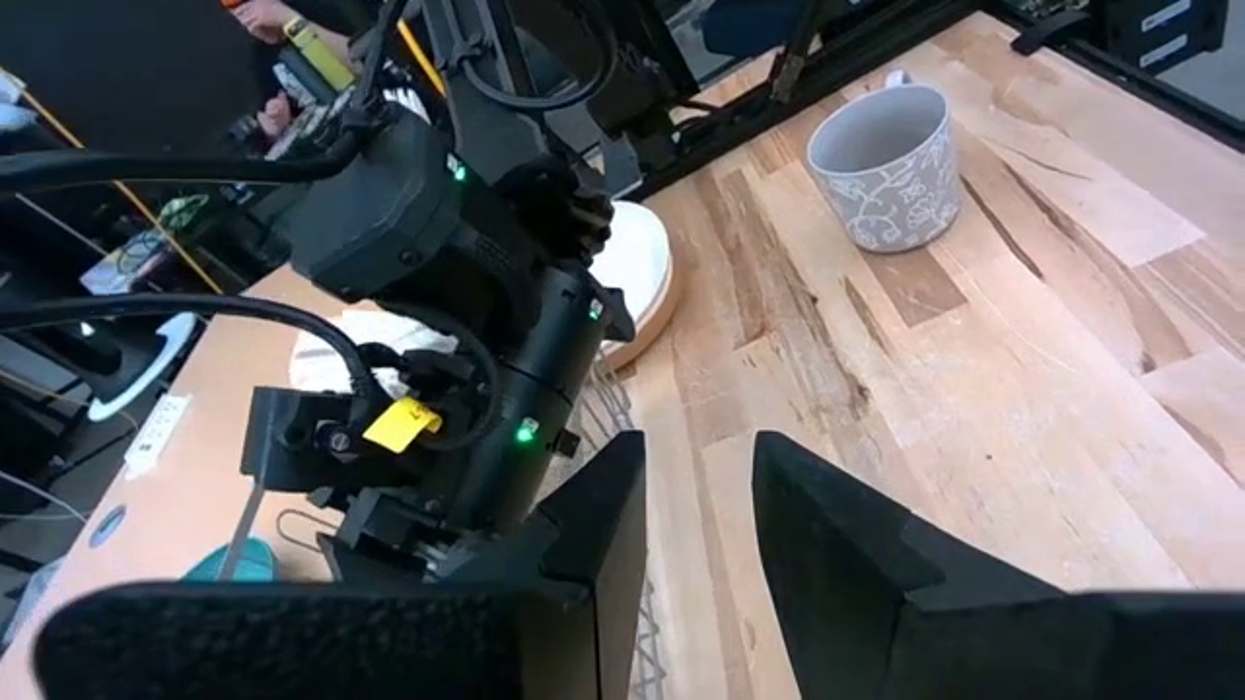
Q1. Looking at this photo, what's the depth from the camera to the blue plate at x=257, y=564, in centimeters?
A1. 68.7cm

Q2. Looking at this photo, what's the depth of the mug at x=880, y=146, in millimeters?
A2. 527mm

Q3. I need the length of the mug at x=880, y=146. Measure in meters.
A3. 0.132m

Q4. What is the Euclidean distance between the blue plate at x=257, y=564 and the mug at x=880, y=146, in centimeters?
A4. 75.8cm

